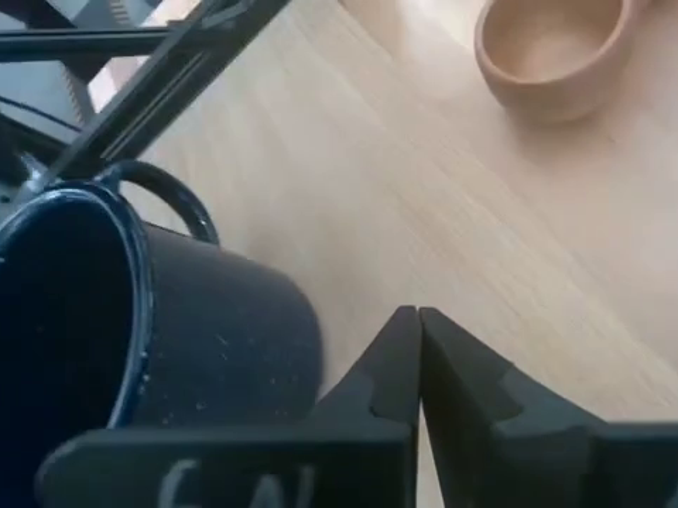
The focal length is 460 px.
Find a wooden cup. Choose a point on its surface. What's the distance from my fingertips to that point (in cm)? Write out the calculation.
Where the fingertips would meet: pixel (427, 330), depth ~ 10.9 cm
Wooden cup: pixel (550, 43), depth ~ 31.0 cm
Ahead = object depth - fingertip depth = 31.0 - 10.9 = 20.1 cm
Right of the fingertips ~ 10.4 cm
Down from the fingertips ~ -16.1 cm
Distance = sqrt(ahead**2 + right**2 + down**2) = sqrt(20.1**2 + 10.4**2 + (-16.1)**2) = 27.8 cm
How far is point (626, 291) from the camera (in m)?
0.272
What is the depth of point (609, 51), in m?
0.253
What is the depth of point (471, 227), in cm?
16.6
